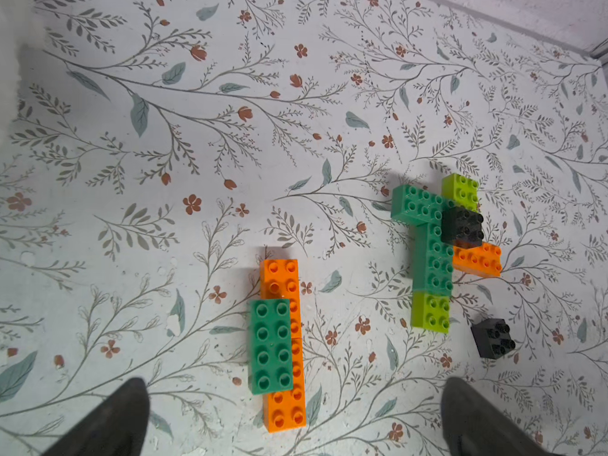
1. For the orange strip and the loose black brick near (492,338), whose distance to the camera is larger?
the loose black brick
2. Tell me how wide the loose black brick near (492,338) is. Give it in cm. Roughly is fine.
4 centimetres
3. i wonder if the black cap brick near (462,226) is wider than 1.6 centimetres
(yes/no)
yes
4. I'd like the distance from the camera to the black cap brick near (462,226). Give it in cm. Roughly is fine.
31 centimetres
